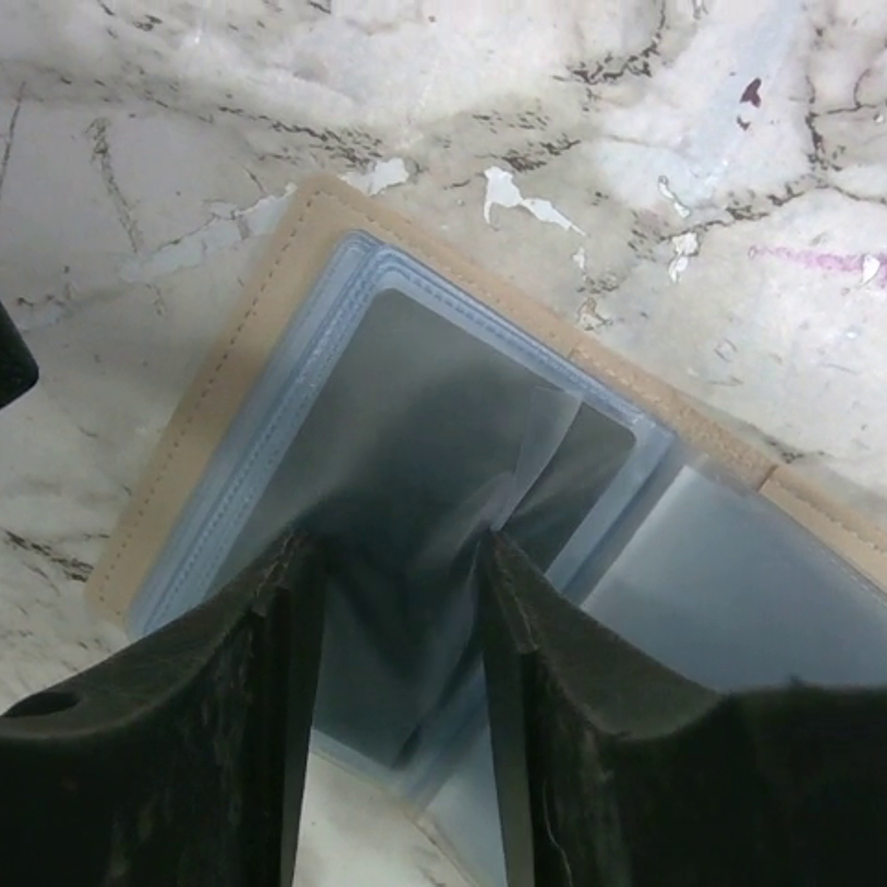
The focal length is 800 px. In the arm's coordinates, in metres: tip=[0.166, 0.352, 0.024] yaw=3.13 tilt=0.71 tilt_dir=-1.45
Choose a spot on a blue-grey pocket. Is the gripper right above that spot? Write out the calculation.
Blue-grey pocket: at (435, 407)
Spot straight below the gripper: (408, 530)
Gap right in the picture: about 0.006 m
Gap up in the picture: about 0.025 m
Picture right, in the arm's axes = (cos(yaw), sin(yaw)) = (cos(3.13), sin(3.13)) = (-1.000, 0.012)
Picture up, in the arm's axes = (-sin(yaw), cos(yaw)) = (-0.012, -1.000)
Move = gap right * picture right + gap up * picture up = 0.006 * (-1.000, 0.012) + 0.025 * (-0.012, -1.000) = (-0.006, -0.025) m
Goal = tip + move = (0.166, 0.352) + (-0.006, -0.025) = (0.160, 0.327) m
Distance to move = sqrt((-0.006)^2 + (-0.025)^2) = 0.026 m
Lined up (within 0.02 m)? 0.026 >= 0.02, so no
